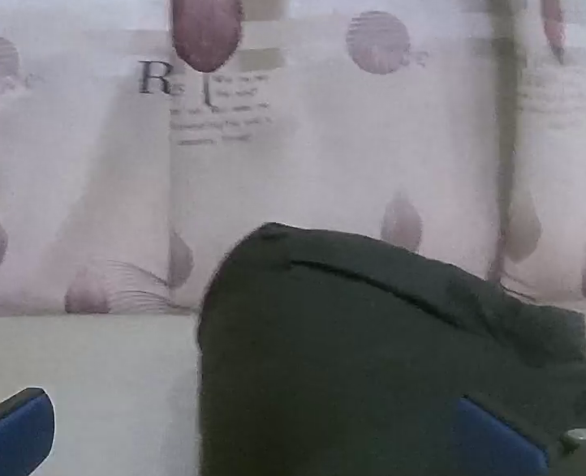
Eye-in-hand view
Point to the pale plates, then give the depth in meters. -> pale plates not found
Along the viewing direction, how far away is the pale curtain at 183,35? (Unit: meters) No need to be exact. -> 0.59
